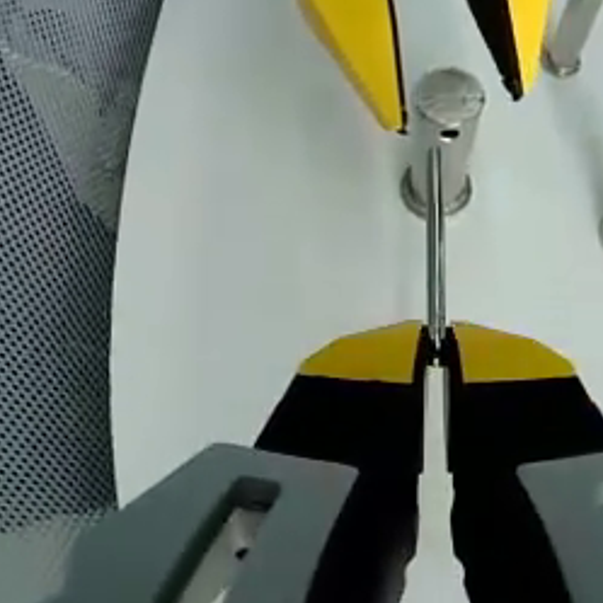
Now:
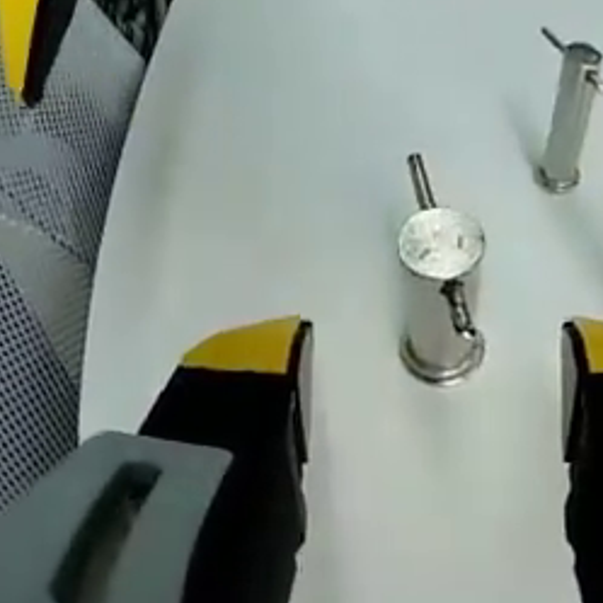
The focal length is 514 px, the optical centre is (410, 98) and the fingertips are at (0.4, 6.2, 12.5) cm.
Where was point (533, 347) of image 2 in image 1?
[515, 202]
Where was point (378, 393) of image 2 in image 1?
[377, 221]
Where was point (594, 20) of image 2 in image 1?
out of view
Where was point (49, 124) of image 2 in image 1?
out of view
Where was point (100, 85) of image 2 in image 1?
out of view
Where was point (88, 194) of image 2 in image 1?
[122, 40]
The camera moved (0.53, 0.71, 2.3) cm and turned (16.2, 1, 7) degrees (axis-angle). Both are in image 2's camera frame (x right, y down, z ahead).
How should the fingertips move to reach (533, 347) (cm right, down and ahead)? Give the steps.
In image 1: (515, 202)
Lens distortion: too large to triangulate
Depth: about 14.9 cm
Right of the camera: about 4.0 cm
Down from the camera: about 8.0 cm
From the fingertips = (right, down, depth) - fingertips = (4.0, 8.0, 14.9) - (0.4, 6.2, 12.5) = (3.6, 1.8, 2.4) cm
Would closing now pinch that exact spot? no
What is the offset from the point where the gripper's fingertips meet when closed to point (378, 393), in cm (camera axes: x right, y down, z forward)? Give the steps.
In image 1: (377, 221)
Lens distortion: too large to triangulate
Depth: about 13.9 cm
Right of the camera: about -1.0 cm
Down from the camera: about 9.1 cm
From the fingertips = (right, down, depth) - fingertips = (-1.0, 9.1, 13.9) - (0.4, 6.2, 12.5) = (-1.4, 2.9, 1.4) cm
Would closing now pinch that exact spot? no
